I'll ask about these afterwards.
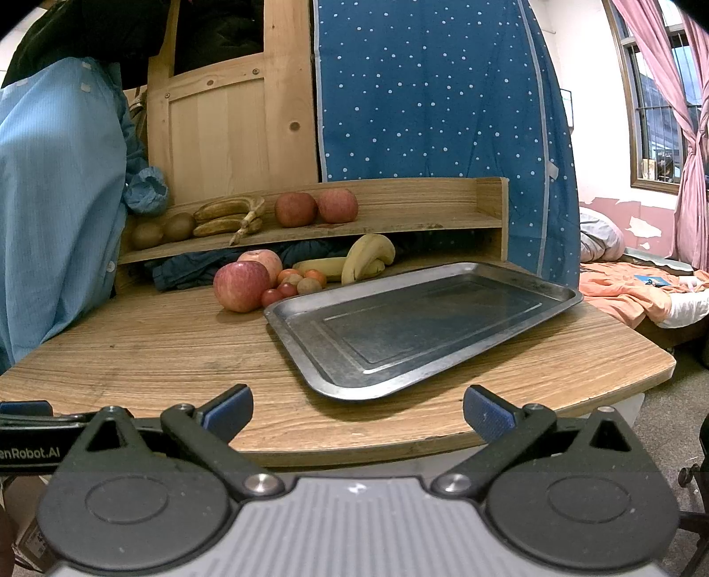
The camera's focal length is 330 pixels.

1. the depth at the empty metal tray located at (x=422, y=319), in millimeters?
Looks like 306 mm.
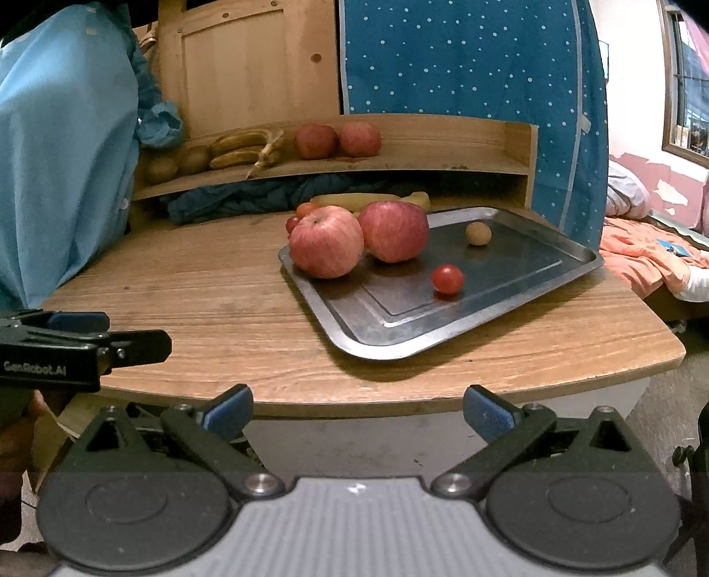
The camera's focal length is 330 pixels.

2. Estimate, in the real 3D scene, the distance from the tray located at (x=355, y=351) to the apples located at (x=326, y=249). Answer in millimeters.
~100 mm
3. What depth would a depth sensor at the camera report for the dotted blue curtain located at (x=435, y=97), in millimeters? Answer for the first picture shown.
Estimated at 498 mm.
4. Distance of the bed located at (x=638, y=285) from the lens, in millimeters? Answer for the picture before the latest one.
Estimated at 1178 mm.
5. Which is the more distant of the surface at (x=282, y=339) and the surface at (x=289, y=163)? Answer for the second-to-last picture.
The farther one is the surface at (x=289, y=163).
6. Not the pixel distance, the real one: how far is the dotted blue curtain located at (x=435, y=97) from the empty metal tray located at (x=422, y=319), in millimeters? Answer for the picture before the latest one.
Best guess: 444 mm.
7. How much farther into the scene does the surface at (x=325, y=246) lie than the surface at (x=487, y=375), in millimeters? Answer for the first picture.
About 279 mm further away.
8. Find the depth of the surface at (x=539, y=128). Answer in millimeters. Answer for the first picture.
That's 479 mm.
